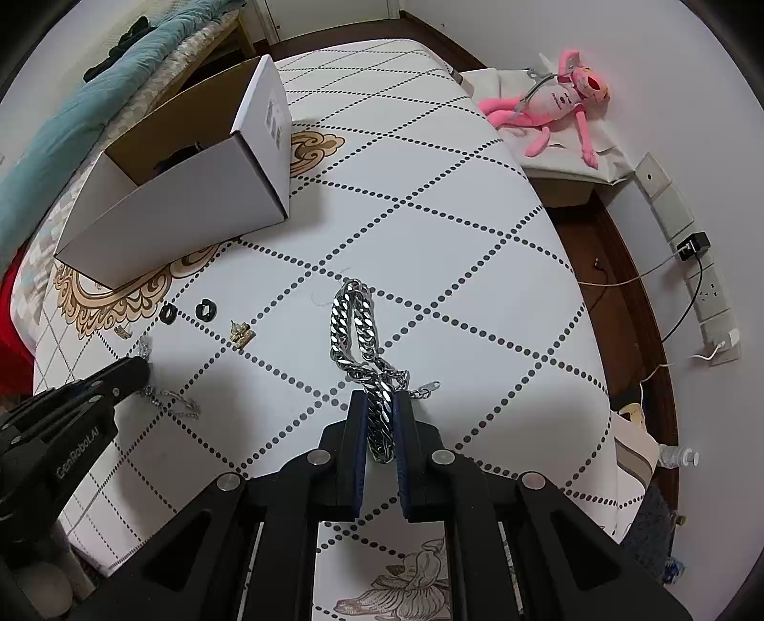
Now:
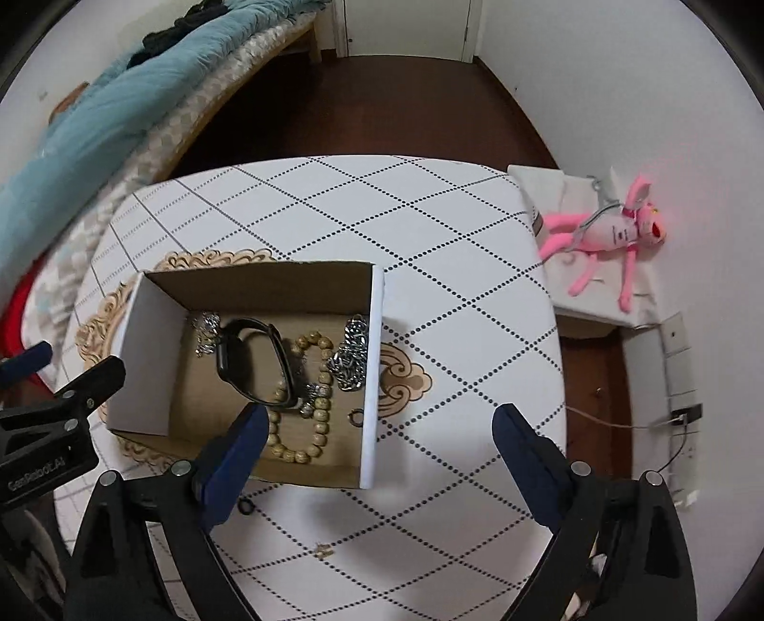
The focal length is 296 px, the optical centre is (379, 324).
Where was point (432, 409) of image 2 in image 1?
[348, 156]
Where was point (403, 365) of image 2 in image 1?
[316, 138]
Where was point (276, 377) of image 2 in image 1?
hidden
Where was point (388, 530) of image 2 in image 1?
[317, 280]
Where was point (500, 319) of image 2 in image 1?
[406, 97]
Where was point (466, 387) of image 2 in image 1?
[380, 136]
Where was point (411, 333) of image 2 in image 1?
[321, 120]
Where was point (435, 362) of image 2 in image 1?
[346, 129]
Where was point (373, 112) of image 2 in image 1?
hidden
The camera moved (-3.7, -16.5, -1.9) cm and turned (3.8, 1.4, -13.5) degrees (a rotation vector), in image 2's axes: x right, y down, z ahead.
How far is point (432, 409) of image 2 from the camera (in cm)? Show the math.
Match in image 1: (348, 156)
Lens distortion: too large to triangulate
Depth by eye: about 20.2 cm
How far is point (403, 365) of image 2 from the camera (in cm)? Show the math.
Match in image 1: (316, 138)
Lens distortion: too large to triangulate
Depth by eye: about 21.3 cm
